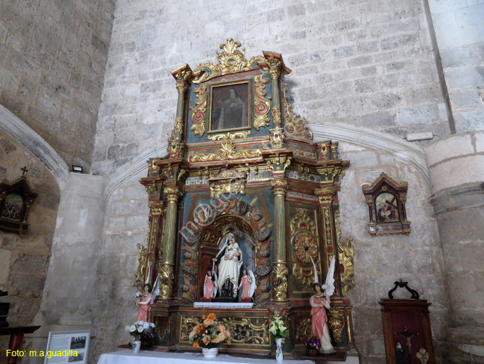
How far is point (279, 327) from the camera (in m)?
4.24
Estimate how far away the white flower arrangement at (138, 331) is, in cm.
483.8
